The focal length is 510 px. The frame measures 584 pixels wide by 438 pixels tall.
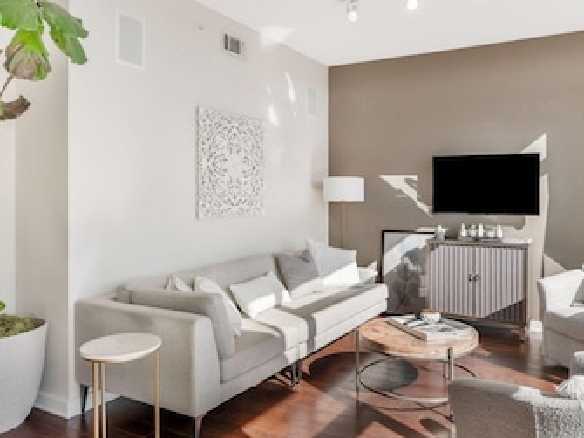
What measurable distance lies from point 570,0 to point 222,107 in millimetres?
2971

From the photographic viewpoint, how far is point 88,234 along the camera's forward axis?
3.37 metres

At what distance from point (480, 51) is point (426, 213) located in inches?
70.1

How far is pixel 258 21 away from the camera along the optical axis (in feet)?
14.9

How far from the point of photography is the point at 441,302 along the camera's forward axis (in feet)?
16.3

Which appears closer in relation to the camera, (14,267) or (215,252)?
(14,267)

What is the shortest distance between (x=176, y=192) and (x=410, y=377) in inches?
88.5

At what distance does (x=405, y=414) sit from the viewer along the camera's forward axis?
3133 millimetres

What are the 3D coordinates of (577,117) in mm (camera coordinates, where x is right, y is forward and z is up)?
(2718, 4625, 961)

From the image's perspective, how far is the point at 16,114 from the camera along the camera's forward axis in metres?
2.99

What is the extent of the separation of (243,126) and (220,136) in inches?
12.8

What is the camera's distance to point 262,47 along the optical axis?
492 centimetres

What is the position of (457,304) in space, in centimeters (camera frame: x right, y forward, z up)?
(162, 488, -83)

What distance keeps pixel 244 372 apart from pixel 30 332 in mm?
1260

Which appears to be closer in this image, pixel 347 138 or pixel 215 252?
pixel 215 252

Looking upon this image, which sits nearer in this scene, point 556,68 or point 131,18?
point 131,18

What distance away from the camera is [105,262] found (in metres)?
3.50

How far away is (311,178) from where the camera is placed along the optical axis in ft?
18.9

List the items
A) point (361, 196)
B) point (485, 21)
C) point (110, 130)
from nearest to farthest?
point (110, 130) < point (485, 21) < point (361, 196)

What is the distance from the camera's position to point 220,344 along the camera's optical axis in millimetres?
2968

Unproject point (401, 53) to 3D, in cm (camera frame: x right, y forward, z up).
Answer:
(121, 546, 182)

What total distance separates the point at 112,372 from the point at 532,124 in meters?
4.24

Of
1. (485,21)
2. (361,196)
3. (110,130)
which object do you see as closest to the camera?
(110,130)
